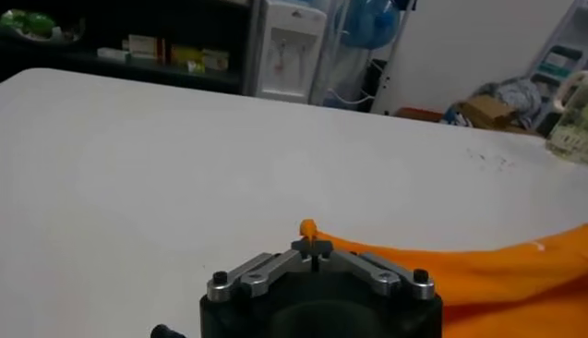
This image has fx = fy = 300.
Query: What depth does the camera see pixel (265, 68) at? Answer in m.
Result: 1.562 m
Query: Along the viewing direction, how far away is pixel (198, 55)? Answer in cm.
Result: 169.7 cm
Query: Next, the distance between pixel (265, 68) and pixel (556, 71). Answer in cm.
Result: 213.8 cm
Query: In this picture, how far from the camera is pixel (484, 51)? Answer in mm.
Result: 2120 mm
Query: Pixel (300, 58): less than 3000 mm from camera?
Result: yes
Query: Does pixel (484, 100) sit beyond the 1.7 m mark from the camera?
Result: yes
